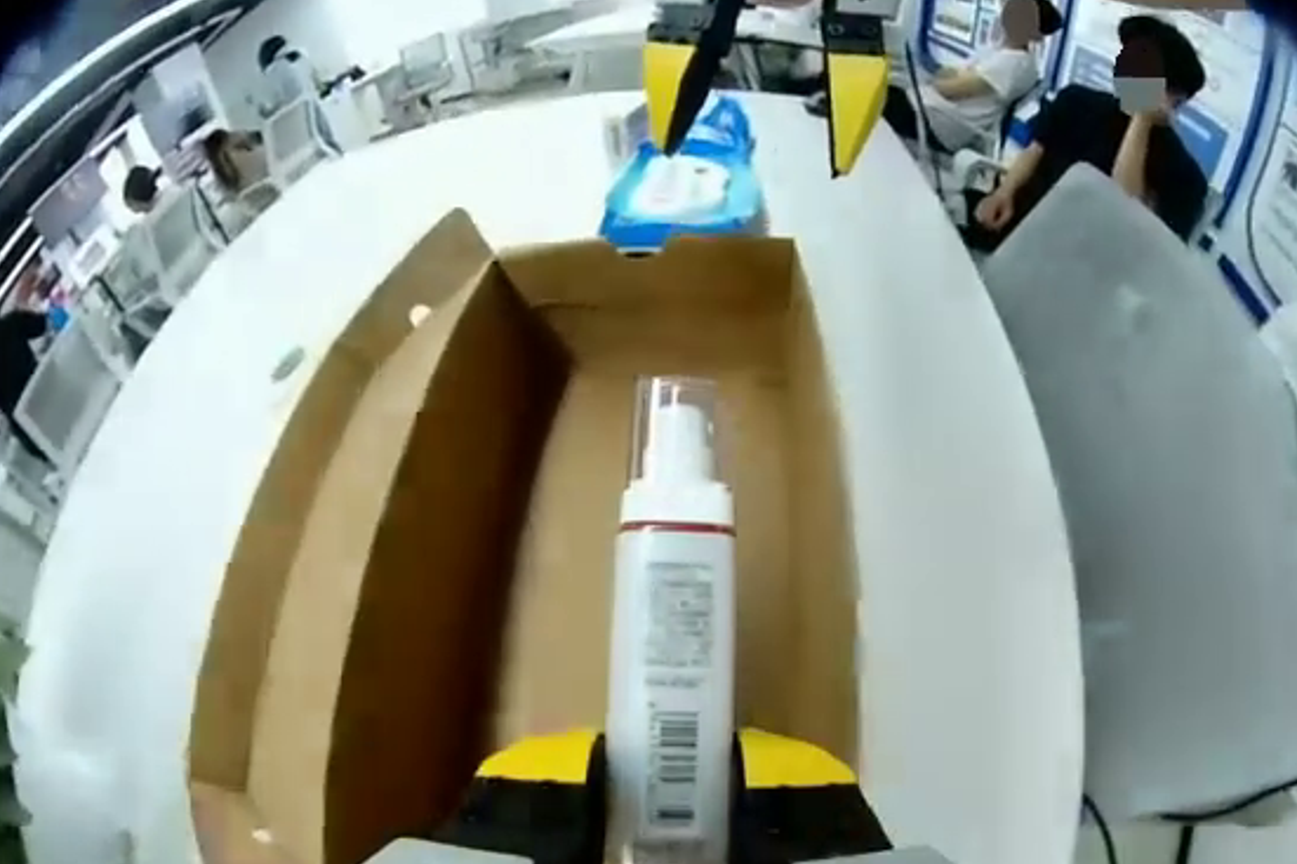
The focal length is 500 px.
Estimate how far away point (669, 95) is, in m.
0.138
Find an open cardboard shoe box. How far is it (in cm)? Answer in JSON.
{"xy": [408, 568], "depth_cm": 17.1}
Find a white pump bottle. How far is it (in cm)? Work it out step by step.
Position in the image: (669, 662)
Edge pixels: (612, 629), (732, 632)
Apparent size = √((732 − 612)² + (632 − 629)²) = 120 px
Physical size ≈ 2.7 cm
Distance = focal length × physical size ÷ apparent size = 500 × 2.7 ÷ 120 = 11.2 cm
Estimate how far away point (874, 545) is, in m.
0.234
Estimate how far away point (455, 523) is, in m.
0.203
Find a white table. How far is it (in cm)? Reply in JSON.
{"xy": [961, 521], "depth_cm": 23.6}
